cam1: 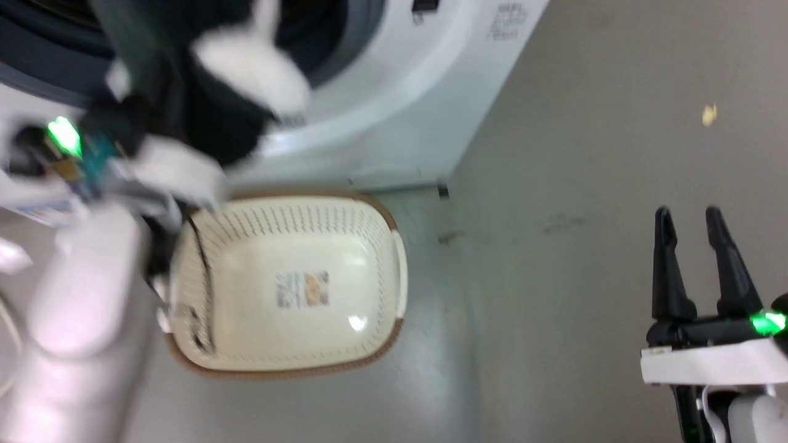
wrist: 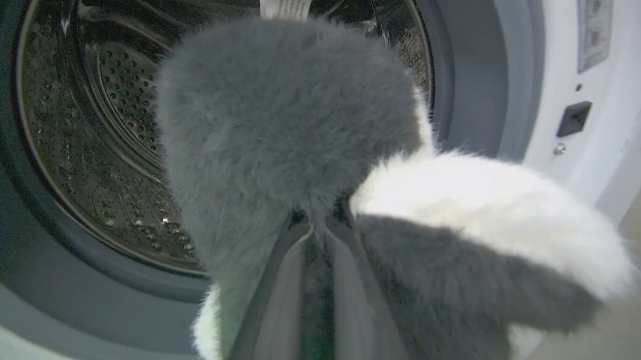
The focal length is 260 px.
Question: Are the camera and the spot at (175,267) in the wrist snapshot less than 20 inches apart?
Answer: Yes

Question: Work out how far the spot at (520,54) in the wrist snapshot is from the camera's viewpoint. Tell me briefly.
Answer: 4.9 inches from the camera.

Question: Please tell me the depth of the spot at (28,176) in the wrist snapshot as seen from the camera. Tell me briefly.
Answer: Somewhere near 6.0 inches.

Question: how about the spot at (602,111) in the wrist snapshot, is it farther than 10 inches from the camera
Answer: No

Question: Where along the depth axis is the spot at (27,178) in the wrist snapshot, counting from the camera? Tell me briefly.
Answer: Somewhere near 6.0 inches.

